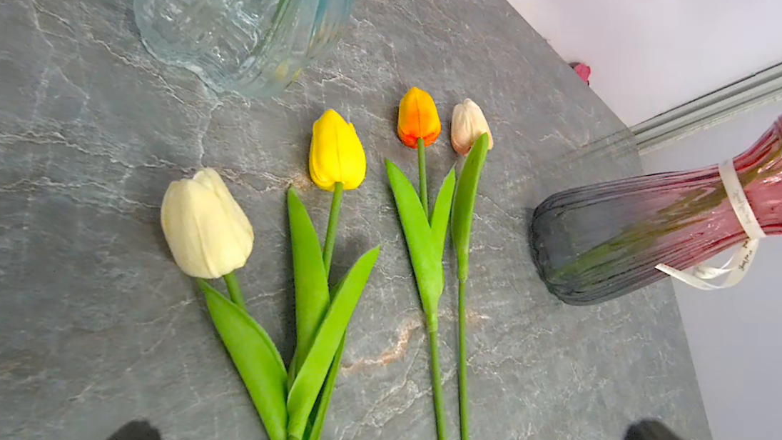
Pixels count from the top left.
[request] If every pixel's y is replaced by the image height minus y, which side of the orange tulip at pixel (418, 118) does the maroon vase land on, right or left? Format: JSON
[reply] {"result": "right"}
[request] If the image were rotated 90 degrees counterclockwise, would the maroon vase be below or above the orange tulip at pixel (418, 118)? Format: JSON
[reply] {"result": "above"}
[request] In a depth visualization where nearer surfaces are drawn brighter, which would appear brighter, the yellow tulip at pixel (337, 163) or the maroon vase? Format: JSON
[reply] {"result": "the yellow tulip"}
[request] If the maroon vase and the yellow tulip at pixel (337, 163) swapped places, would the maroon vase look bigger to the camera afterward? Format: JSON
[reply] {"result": "yes"}
